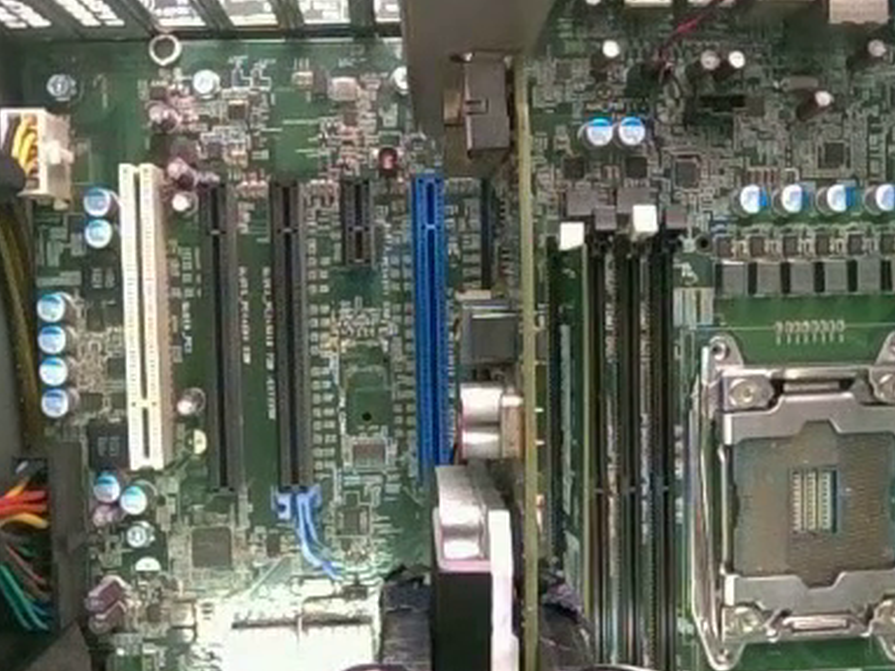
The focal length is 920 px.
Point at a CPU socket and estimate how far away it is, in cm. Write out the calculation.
Location: (812, 529)
Edges: (808, 365), (814, 636)
Size in the image = √((814 − 808)² + (636 − 365)²) = 271 px
Real size ≈ 8.3 cm
Distance = focal length × real size ÷ size in the image = 920 × 8.3 ÷ 271 = 28.2 cm
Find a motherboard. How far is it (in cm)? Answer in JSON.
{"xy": [791, 218], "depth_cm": 27.7}
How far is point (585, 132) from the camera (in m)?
0.266
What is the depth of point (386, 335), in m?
0.274
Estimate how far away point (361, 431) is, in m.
0.274
